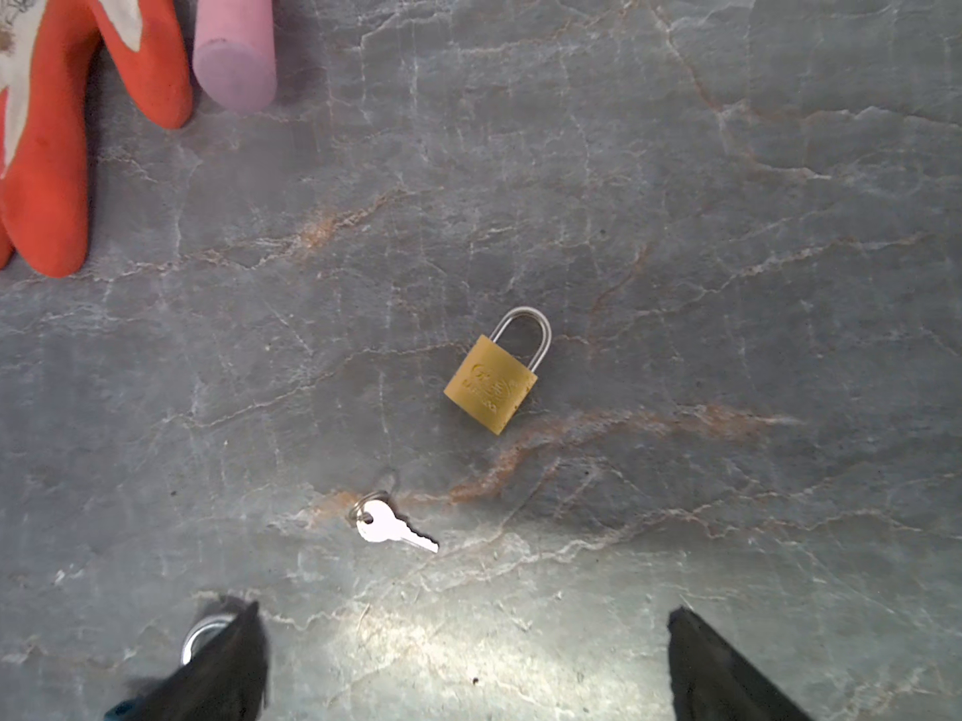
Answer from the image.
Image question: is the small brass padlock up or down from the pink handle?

down

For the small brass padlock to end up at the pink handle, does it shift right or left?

left

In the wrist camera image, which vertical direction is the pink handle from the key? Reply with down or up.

up

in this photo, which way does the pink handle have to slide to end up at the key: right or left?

right

